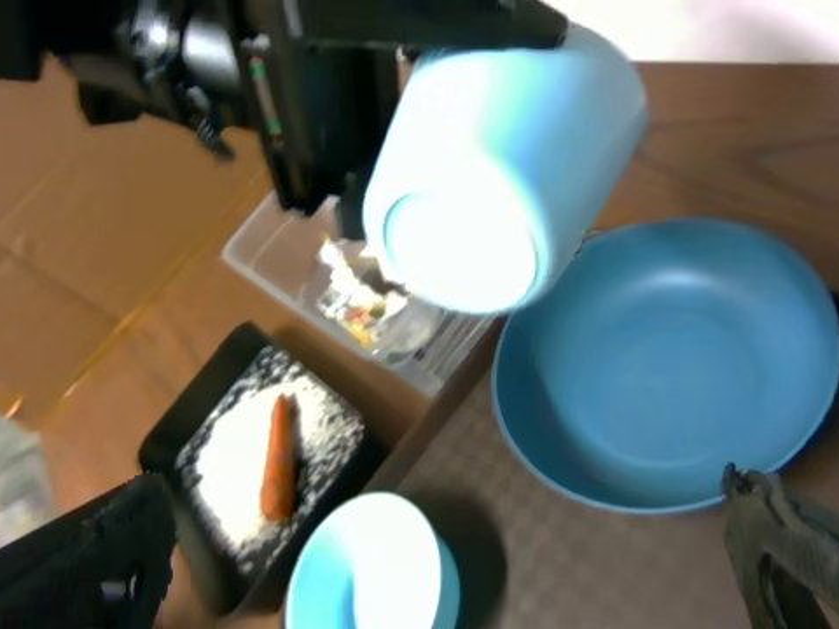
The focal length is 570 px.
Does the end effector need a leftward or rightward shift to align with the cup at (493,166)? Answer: Right.
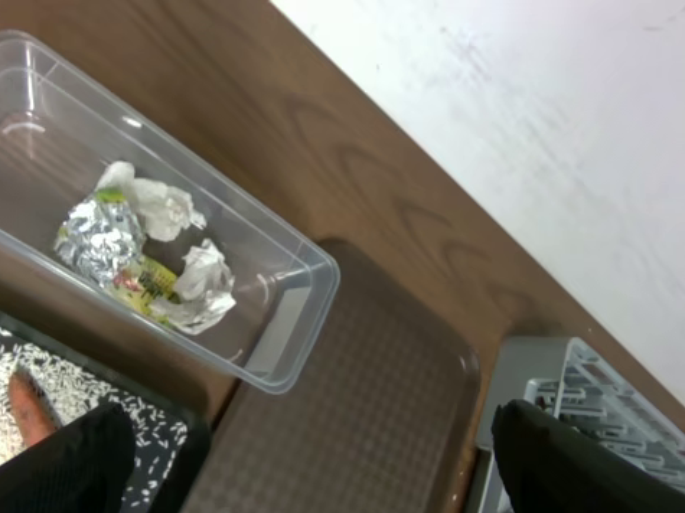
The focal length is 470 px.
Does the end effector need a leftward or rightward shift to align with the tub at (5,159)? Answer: Left.
